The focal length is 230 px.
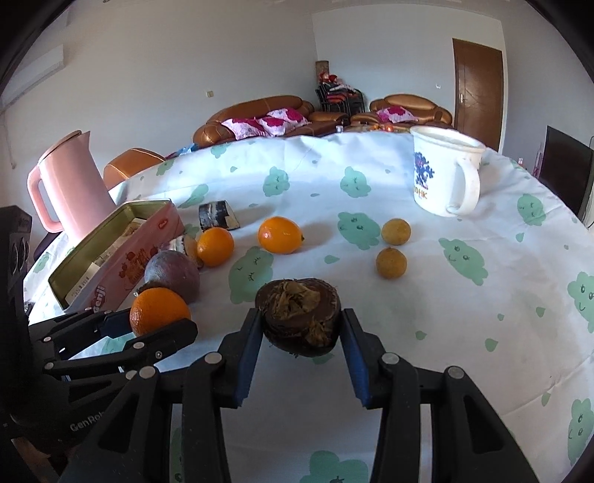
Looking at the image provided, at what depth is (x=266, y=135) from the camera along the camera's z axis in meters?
2.252

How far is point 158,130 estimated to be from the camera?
1.908 metres

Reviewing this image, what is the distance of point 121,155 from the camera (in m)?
1.075

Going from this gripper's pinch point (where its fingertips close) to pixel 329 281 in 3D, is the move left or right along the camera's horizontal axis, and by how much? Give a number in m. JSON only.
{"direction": "right", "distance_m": 0.024}

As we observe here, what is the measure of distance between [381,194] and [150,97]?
9.086 ft

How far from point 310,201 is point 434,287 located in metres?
0.189

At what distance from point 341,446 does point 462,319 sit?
0.413ft

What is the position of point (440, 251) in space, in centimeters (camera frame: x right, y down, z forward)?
(13.9, -0.4, 19.6)

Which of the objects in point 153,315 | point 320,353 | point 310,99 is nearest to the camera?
point 320,353

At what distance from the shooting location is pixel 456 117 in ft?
8.597

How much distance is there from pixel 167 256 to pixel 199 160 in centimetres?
29.2

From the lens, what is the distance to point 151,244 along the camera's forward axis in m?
0.232

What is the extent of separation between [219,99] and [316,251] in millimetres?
3116

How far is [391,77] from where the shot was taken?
9.162 ft

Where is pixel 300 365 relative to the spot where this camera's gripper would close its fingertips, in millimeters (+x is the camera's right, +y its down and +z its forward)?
(0, 35, 7)

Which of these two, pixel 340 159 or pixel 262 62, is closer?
pixel 340 159

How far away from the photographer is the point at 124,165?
3.376 feet

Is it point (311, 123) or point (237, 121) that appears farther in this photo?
point (311, 123)

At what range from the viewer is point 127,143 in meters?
1.679

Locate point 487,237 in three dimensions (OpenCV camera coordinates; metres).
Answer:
(0.221, -0.022, 0.200)

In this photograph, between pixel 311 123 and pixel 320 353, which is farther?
pixel 311 123

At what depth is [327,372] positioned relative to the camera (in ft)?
0.427

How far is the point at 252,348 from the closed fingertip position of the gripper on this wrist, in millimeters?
44

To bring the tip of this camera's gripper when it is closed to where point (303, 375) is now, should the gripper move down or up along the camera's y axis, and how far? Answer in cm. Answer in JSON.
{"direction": "down", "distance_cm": 3.9}

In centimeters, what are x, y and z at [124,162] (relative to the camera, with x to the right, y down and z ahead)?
(-111.7, -59.1, 103.6)

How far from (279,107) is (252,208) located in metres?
3.216

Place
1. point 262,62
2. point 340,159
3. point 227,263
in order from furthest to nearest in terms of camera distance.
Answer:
point 262,62 > point 340,159 > point 227,263
